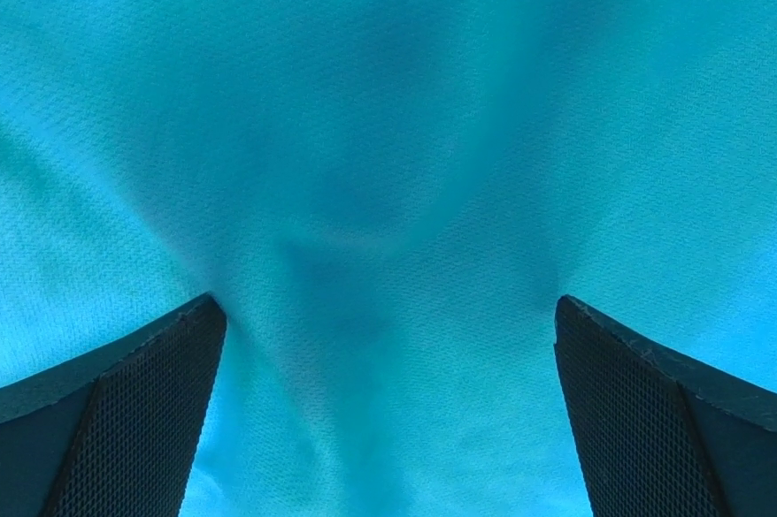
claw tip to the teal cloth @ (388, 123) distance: 2 inches.
